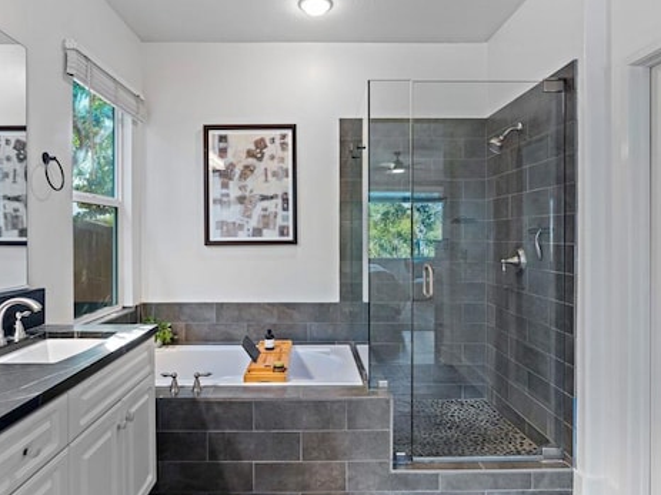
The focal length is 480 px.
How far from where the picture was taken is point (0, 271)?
6.14 feet

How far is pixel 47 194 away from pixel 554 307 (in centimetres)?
268

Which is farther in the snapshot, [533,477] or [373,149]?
[373,149]

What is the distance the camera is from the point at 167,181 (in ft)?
11.5

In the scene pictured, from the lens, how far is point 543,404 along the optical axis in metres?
2.78

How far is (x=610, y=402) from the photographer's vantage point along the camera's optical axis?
2.31 metres

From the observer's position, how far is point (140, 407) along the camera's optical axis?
1975 millimetres

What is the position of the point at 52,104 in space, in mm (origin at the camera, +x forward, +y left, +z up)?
(2240, 1351, 692)

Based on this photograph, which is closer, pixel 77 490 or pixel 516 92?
pixel 77 490

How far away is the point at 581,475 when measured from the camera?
2.41 metres

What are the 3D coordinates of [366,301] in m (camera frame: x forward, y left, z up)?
(3.43, -0.25, -0.39)

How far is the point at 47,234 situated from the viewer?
221 centimetres

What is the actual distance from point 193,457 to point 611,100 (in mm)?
2660

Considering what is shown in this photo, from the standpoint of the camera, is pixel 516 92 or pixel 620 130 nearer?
pixel 620 130

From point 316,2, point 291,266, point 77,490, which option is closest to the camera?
point 77,490

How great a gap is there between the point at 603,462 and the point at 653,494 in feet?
0.72

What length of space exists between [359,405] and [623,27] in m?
2.15

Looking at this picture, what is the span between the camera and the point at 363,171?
3.32 m

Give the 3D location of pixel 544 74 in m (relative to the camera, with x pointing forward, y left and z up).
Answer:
(2.82, -1.23, 1.00)

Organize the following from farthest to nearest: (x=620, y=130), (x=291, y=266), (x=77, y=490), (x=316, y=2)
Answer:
(x=291, y=266) > (x=316, y=2) > (x=620, y=130) > (x=77, y=490)

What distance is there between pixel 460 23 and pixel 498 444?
271cm

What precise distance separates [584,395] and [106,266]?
2.90 meters

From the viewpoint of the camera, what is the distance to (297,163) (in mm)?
3516
